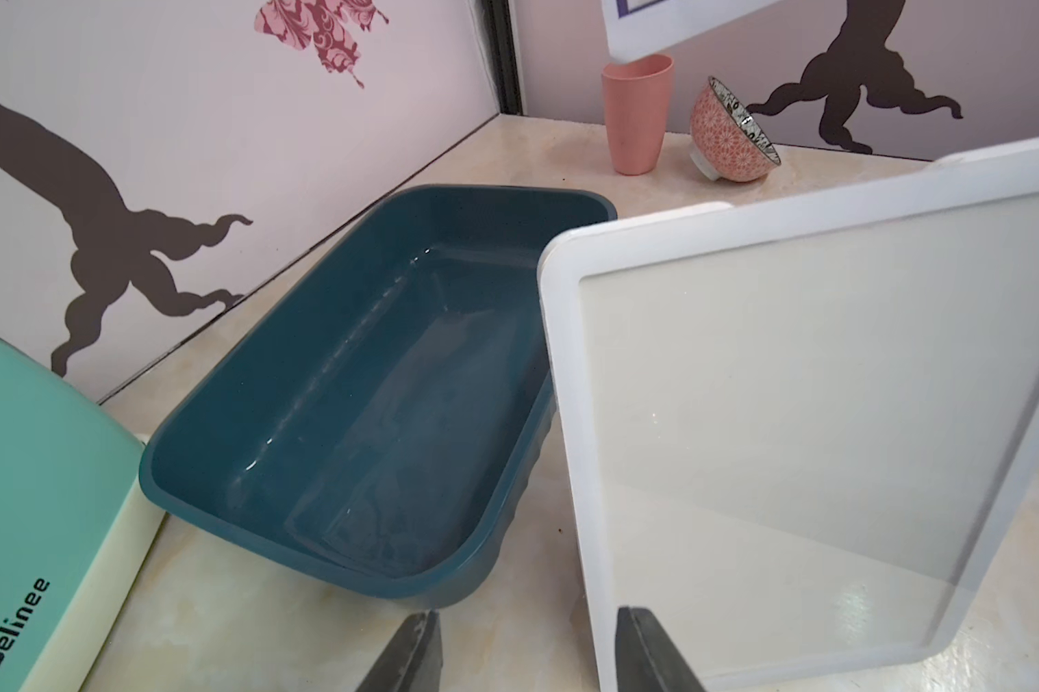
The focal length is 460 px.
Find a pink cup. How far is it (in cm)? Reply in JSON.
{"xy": [637, 83], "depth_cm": 48.5}
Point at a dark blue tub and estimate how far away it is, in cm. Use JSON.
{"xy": [350, 448], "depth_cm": 35.8}
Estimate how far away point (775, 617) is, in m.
0.193
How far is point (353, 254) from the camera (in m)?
0.442
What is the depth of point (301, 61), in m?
0.541
